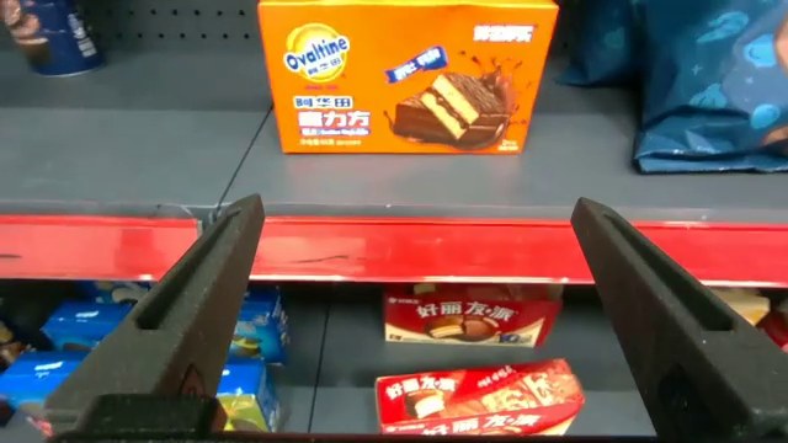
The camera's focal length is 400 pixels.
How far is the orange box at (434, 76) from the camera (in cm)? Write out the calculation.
Actual size ~ 18.1 cm
Edge pixels: (270, 76), (541, 76)
Size in pixels = 541 - 270 = 271 px
Distance from the camera = focal length * actual size / size in pixels = 400 * 18.1 / 271 = 26.7 cm
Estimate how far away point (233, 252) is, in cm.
10.0
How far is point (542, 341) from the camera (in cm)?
63.7
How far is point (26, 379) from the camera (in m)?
0.452
